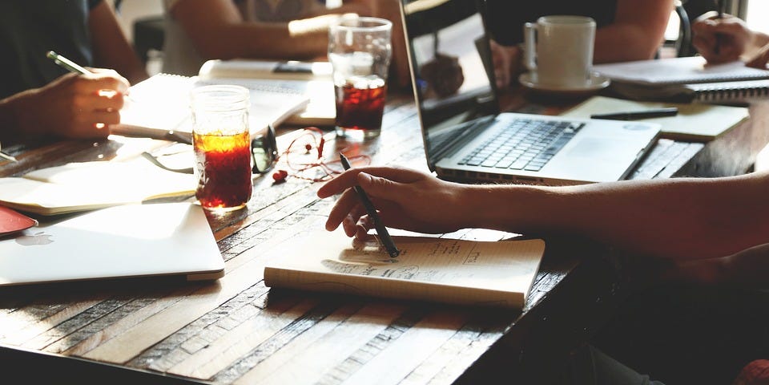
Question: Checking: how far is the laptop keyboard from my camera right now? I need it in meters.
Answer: 1.39m

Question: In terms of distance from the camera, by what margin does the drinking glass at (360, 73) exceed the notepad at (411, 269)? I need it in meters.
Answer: 0.45m

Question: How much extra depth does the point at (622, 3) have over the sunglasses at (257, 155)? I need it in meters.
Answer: 0.63m

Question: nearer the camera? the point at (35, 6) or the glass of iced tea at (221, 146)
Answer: the glass of iced tea at (221, 146)

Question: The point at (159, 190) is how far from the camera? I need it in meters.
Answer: 1.22m

